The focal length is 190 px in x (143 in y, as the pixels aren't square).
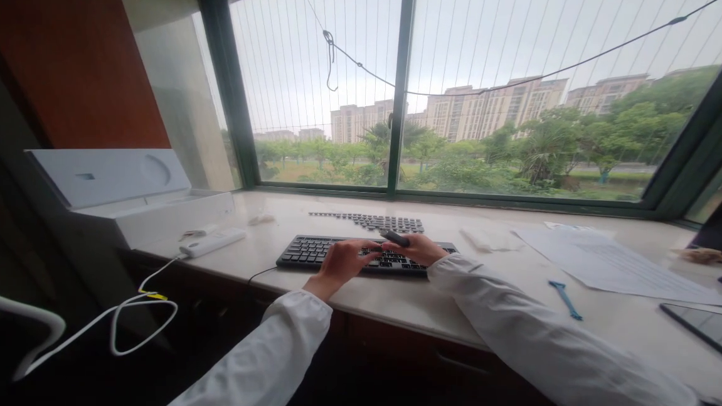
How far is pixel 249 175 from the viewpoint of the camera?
122.2cm

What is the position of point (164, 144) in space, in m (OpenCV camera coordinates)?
(-0.803, -0.316, 0.724)

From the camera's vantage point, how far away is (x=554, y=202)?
2.943ft

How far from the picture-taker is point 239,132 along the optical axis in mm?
1102

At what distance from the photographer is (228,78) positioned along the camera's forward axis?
37.27 inches

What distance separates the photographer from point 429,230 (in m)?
0.650

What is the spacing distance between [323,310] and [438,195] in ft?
2.764

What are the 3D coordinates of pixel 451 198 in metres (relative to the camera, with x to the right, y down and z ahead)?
(0.430, -0.030, 0.961)

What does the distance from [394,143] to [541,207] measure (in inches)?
28.73

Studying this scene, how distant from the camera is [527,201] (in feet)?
3.050

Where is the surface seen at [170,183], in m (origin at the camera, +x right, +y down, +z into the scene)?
(-0.768, -0.105, 0.723)

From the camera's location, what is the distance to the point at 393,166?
94.2cm

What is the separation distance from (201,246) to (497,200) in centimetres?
115.7

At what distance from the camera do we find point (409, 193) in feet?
3.218

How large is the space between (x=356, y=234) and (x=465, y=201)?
0.620m

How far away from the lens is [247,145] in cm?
113.5
